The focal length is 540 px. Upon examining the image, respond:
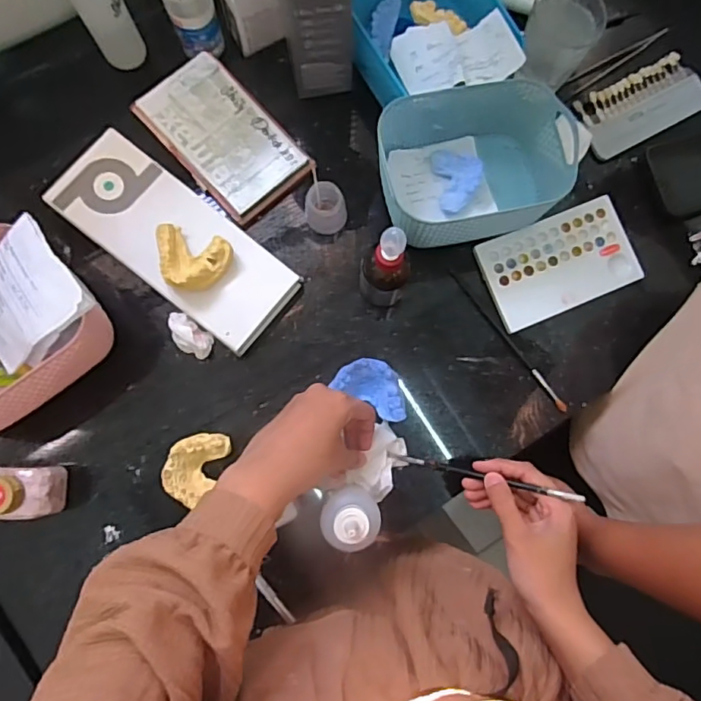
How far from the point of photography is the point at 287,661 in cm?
38.1

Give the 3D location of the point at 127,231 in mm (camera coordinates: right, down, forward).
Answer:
(-199, -106, 522)

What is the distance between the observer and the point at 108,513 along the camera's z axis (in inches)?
19.95

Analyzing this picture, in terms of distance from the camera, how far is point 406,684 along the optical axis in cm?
33.2

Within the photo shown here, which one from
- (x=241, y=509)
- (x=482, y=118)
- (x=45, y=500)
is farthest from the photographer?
(x=482, y=118)

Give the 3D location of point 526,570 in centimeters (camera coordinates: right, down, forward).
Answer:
(13.8, 17.2, 39.6)

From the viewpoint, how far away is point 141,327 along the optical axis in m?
0.52

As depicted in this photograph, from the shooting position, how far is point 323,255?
1.785 ft

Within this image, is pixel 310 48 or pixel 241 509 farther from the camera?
pixel 310 48

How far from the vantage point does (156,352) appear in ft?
1.71

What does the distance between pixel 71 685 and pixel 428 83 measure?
0.53 m

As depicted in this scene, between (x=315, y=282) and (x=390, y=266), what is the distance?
0.11 m

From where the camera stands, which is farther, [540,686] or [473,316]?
[473,316]

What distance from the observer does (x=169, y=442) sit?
0.51 m

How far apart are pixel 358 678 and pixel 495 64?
1.732ft

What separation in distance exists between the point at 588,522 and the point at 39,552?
487 mm

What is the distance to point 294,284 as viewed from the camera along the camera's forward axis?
0.52 meters

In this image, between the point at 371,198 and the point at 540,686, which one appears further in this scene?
the point at 371,198

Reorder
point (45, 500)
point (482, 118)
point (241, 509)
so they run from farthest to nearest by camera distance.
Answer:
point (482, 118) > point (45, 500) > point (241, 509)

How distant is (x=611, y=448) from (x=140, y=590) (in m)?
0.45

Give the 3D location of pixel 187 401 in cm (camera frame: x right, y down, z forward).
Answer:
(-14.9, 4.9, 51.7)

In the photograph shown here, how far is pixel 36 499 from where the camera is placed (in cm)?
46.3

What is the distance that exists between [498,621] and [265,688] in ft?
0.59
